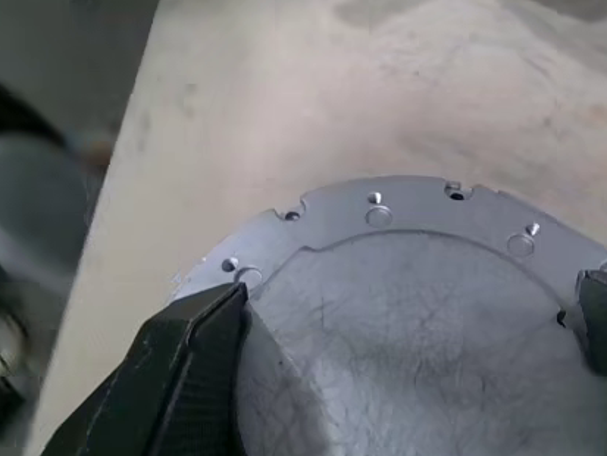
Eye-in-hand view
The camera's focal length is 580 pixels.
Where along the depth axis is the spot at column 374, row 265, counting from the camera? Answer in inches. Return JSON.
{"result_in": 4.0}

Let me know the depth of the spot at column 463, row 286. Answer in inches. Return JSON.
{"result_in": 3.8}

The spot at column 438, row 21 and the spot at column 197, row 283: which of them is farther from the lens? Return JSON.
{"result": "spot at column 438, row 21"}

